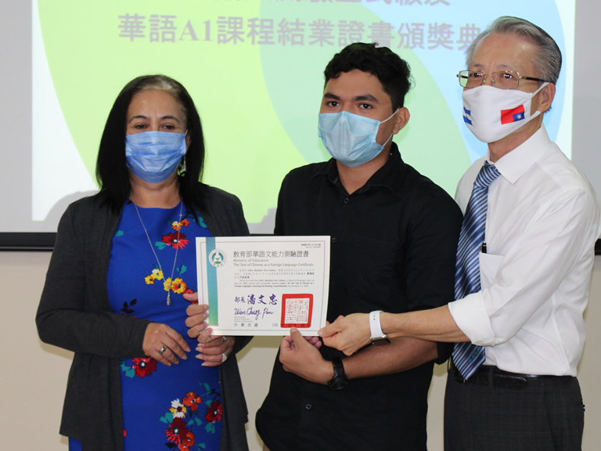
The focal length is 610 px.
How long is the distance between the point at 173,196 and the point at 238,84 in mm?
1175

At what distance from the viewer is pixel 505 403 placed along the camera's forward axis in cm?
158

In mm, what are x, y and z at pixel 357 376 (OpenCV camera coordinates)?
(151, 400, 1605)

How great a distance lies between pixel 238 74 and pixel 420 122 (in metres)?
0.93

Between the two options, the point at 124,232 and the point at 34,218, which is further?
the point at 34,218

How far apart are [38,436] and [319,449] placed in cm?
210

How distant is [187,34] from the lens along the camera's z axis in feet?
9.72

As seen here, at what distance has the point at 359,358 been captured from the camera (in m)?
1.62

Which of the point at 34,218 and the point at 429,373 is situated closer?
the point at 429,373

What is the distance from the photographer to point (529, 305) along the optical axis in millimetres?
1503

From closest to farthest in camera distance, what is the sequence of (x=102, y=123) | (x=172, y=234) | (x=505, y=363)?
(x=505, y=363) → (x=172, y=234) → (x=102, y=123)

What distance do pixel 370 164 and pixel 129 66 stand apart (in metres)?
1.68

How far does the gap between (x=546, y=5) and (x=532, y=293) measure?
2.07m

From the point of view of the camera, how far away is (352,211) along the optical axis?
1.72 metres

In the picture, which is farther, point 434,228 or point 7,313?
point 7,313

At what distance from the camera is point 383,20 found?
2.97 meters

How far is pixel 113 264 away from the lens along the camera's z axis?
1.84m

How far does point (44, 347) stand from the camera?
3149 millimetres

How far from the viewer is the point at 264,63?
298 cm

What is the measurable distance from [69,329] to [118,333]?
159 mm

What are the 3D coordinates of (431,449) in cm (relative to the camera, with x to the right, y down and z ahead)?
(71, 122, 326)

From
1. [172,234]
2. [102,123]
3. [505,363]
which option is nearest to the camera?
[505,363]

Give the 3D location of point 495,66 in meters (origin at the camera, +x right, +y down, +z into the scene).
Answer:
(0.54, -0.44, 1.65)
